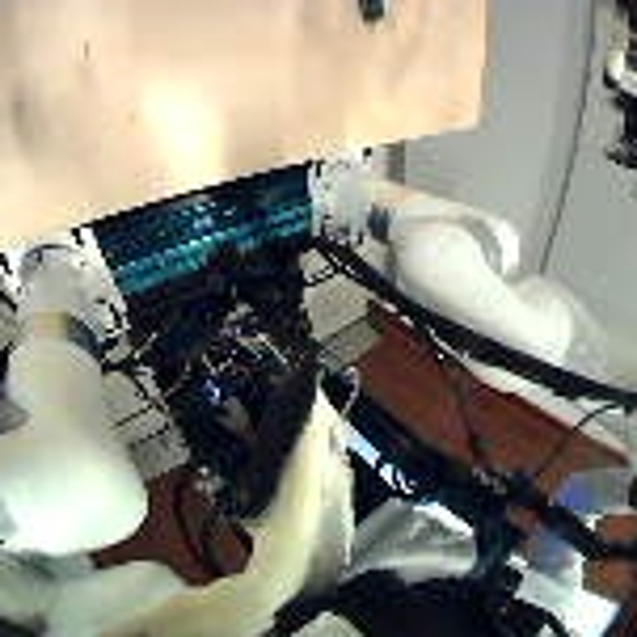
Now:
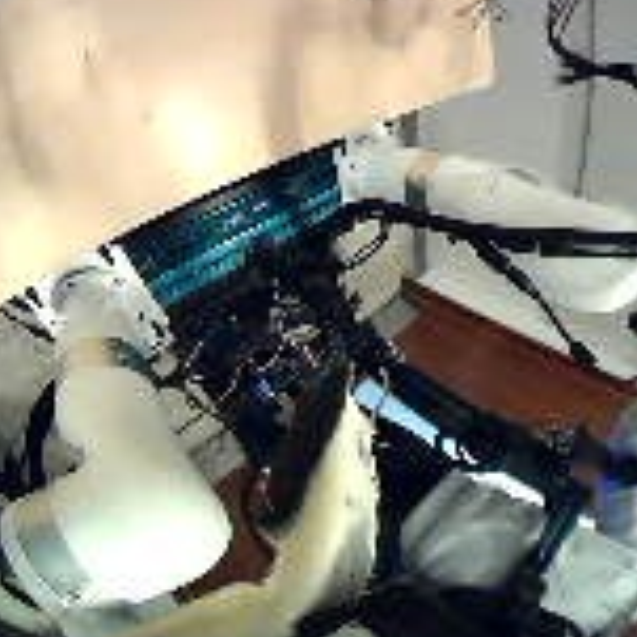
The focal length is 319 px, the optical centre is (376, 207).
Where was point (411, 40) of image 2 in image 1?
[400, 76]
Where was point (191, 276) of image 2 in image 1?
[156, 269]
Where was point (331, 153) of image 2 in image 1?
[306, 173]
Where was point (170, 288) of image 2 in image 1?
[134, 278]
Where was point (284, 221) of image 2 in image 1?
[251, 231]
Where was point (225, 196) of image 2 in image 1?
[198, 198]
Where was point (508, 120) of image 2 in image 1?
[491, 161]
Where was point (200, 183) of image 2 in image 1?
[177, 183]
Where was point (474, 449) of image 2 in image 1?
[410, 479]
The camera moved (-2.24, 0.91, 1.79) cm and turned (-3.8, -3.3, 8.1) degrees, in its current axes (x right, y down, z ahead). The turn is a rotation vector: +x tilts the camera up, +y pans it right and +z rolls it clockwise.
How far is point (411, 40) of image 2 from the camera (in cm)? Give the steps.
In image 1: (400, 76)
Lens distortion: too large to triangulate
Depth ≈ 48.7 cm
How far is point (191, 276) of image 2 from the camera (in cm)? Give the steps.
In image 1: (156, 269)
Lens distortion: too large to triangulate
Depth ≈ 38.4 cm
